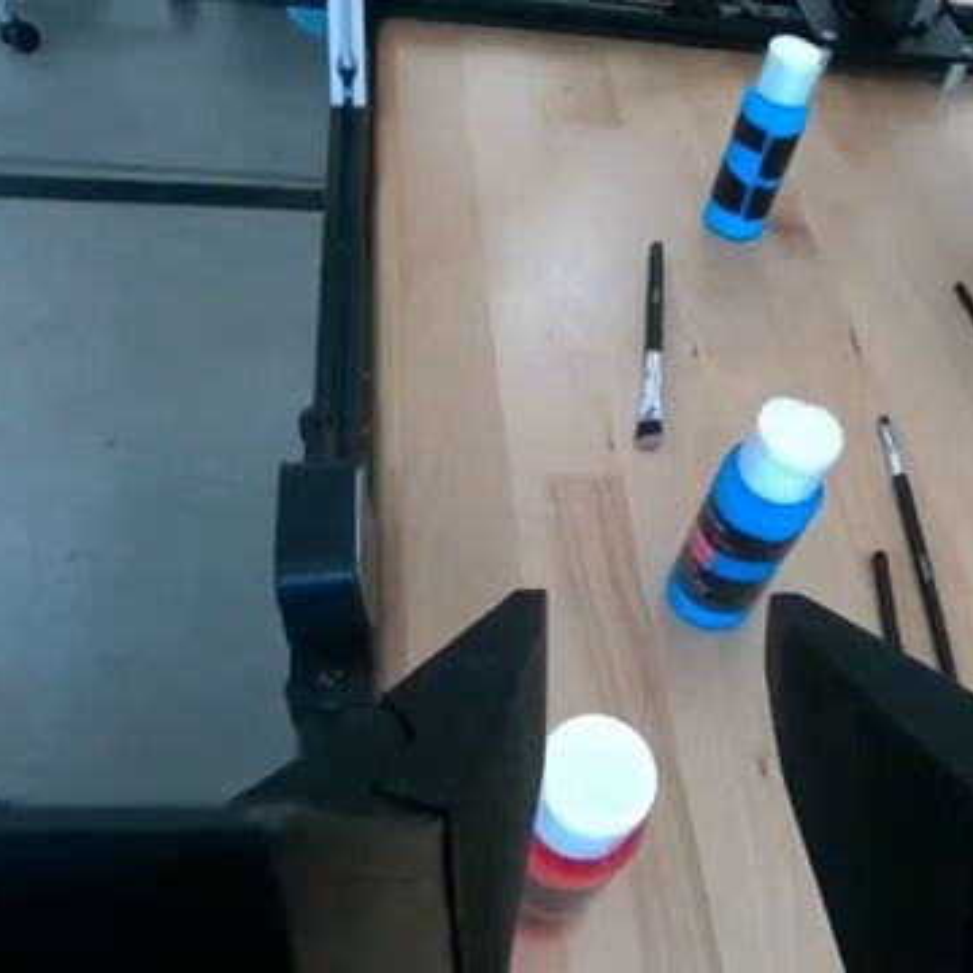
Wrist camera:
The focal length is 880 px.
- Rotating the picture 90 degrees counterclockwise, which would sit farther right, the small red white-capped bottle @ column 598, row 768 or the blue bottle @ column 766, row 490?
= the small red white-capped bottle
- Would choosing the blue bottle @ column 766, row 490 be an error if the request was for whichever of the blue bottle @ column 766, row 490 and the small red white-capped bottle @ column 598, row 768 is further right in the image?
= no
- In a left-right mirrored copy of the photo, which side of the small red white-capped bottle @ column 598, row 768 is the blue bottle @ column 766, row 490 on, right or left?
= left
